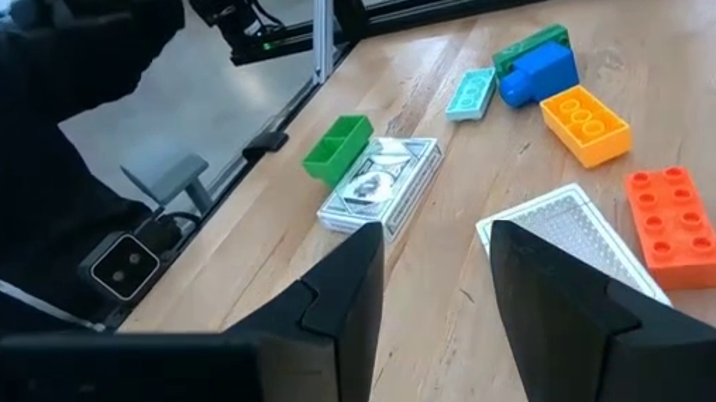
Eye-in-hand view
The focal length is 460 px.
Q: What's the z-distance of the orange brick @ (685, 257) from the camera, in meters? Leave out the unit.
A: 0.208
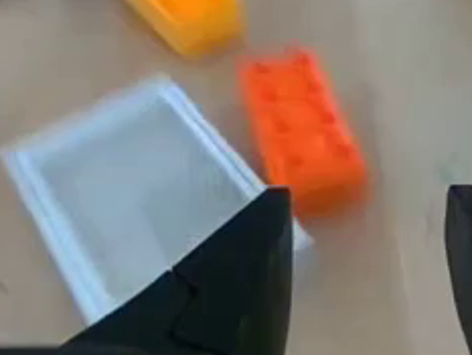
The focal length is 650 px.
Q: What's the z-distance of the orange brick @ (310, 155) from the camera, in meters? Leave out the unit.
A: 0.220
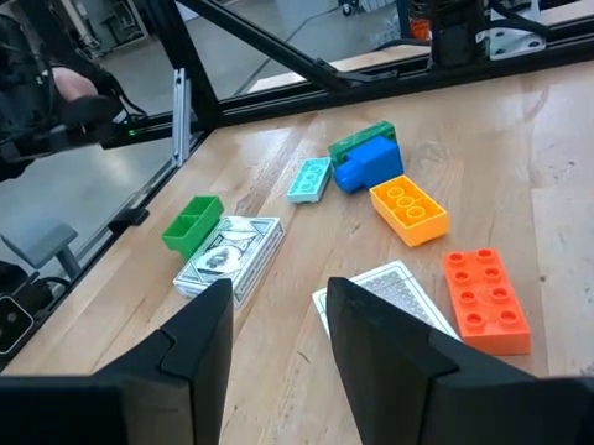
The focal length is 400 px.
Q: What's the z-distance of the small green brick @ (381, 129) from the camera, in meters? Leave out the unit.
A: 0.391
